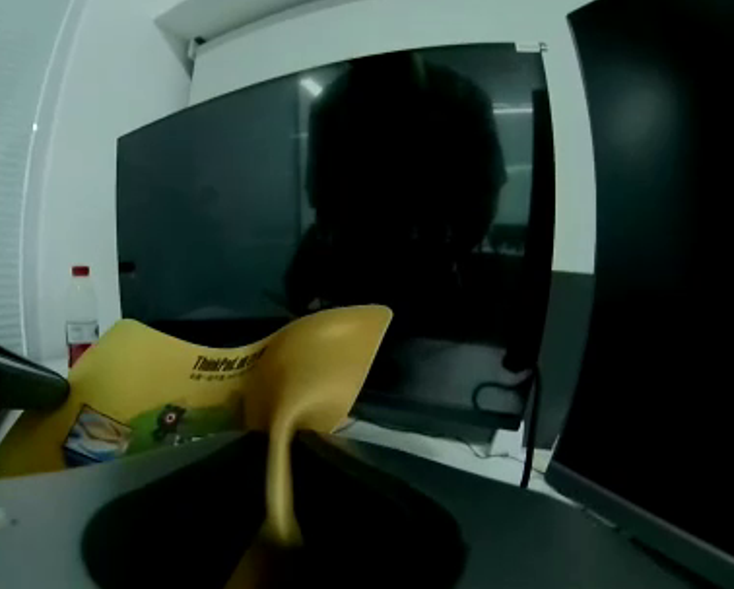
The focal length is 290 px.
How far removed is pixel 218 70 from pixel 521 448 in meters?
1.109

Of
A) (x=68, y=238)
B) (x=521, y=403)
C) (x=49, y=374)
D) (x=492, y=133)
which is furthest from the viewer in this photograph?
(x=68, y=238)

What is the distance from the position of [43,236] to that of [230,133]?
540mm

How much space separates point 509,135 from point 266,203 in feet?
0.814

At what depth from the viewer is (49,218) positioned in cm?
39.3

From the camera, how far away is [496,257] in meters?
0.260

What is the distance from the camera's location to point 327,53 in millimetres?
597

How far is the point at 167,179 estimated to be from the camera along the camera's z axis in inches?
13.14

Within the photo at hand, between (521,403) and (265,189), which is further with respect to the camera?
(265,189)

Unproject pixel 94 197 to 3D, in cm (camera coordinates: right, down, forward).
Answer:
(-64.7, -24.7, 49.4)

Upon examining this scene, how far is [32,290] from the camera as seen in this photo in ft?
1.217

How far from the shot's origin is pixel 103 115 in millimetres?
475

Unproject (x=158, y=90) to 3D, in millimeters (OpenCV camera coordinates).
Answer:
(-577, -622, 615)

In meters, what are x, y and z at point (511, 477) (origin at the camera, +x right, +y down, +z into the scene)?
(0.192, 0.223, 0.337)

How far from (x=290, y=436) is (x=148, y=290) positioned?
415mm

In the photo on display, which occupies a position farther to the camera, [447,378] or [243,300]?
[243,300]

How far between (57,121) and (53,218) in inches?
9.31

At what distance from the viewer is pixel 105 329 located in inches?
21.90

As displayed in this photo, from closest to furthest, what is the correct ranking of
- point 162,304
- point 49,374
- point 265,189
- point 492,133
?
point 49,374 → point 492,133 → point 265,189 → point 162,304

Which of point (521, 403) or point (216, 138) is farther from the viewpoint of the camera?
point (216, 138)

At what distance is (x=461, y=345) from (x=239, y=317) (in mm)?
250

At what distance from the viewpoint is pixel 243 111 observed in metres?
0.294

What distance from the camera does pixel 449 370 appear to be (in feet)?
0.934
